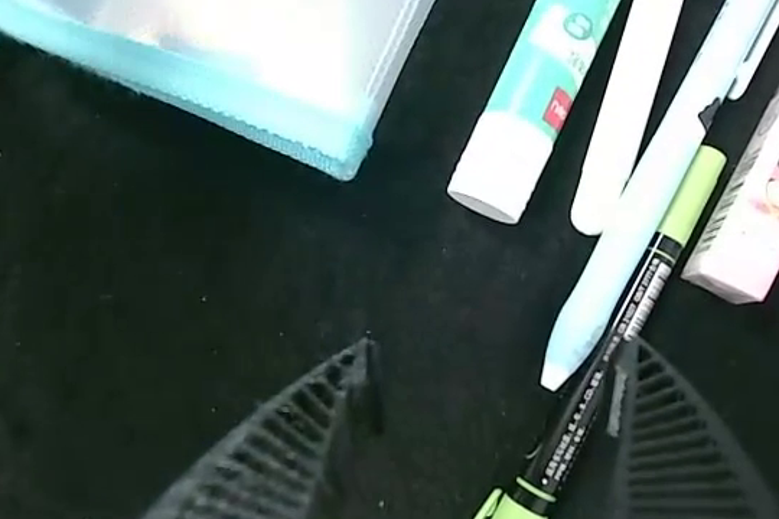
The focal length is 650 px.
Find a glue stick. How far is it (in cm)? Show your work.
Location: (551, 65)
Endpoints: (511, 53), (581, 85)
Apparent size = √((581 − 511)² + (85 − 53)²) = 77 px
True size ≈ 1.9 cm
Depth = focal length × true size / apparent size = 650 × 1.9 / 77 = 16.0 cm
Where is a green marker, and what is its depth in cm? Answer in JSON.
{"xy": [638, 287], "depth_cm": 16.2}
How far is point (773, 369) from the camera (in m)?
0.164
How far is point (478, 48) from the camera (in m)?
0.181
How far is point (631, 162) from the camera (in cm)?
16.6
